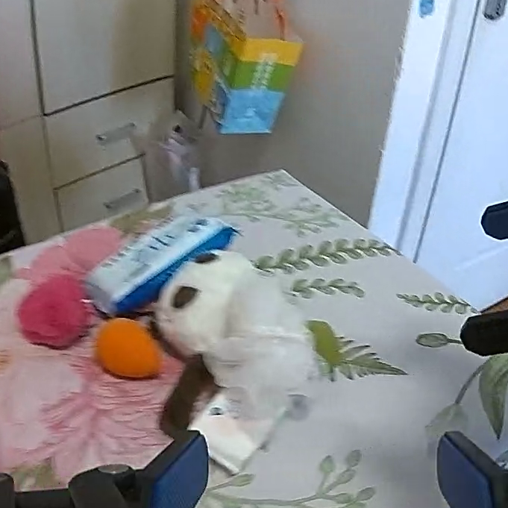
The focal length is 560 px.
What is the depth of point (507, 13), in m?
0.817
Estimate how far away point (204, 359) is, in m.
0.356
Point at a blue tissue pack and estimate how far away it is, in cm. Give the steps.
Location: (160, 258)
Edges: (95, 305), (215, 218)
Size in pixels = √((215 − 95)² + (305 − 218)²) = 148 px
Real size ≈ 11.7 cm
Depth = focal length × real size ÷ size in pixels = 560 × 11.7 ÷ 148 = 44.3 cm
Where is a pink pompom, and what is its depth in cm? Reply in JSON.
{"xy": [54, 315], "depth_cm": 37.9}
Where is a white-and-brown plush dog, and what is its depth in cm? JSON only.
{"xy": [235, 329], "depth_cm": 34.2}
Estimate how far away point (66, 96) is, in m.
1.046
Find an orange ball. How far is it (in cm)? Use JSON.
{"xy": [128, 347], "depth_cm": 37.1}
